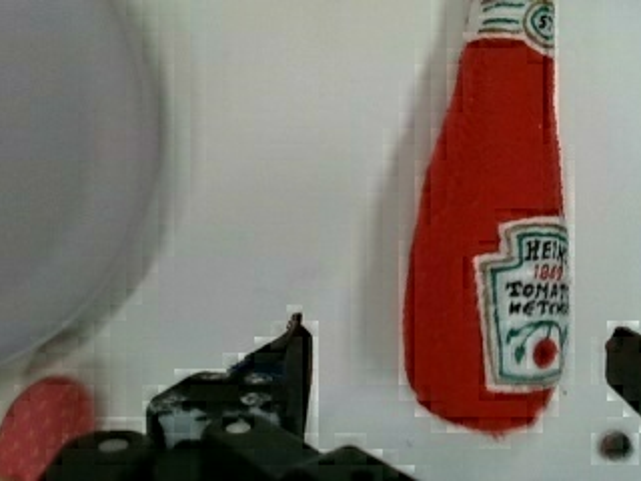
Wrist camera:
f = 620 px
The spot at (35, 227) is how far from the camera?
10.2 in.
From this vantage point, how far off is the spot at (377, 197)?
About 10.0 in.
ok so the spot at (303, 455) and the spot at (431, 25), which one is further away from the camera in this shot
The spot at (431, 25), I'd say.
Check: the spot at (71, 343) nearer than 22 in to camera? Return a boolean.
True
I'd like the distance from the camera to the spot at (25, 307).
10.3 in from the camera.
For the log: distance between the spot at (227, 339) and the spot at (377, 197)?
About 3.4 in, straight-line.
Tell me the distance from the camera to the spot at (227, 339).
The camera is 10.1 in from the spot at (227, 339).
